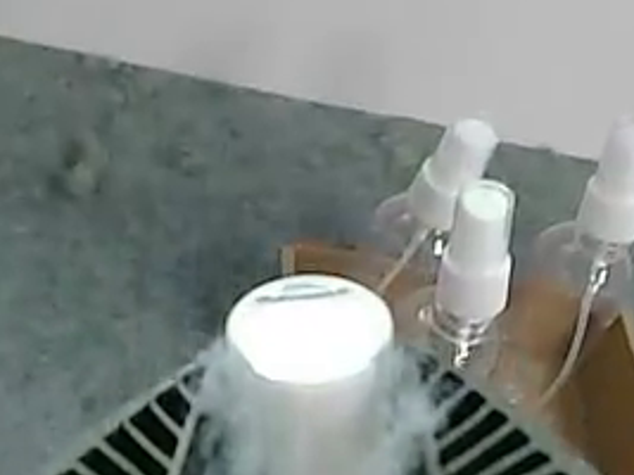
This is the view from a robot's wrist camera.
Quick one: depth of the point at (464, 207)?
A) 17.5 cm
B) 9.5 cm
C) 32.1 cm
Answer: C
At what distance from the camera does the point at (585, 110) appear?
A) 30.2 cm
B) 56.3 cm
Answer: B
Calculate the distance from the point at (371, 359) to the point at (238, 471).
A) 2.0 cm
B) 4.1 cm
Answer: A
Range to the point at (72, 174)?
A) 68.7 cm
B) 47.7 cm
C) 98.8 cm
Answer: B
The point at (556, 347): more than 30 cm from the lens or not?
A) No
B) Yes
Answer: B
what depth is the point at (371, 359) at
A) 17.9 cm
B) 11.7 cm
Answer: B
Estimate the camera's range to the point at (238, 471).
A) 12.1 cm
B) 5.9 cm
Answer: A
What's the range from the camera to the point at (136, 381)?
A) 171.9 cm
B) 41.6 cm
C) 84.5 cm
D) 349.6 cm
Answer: B
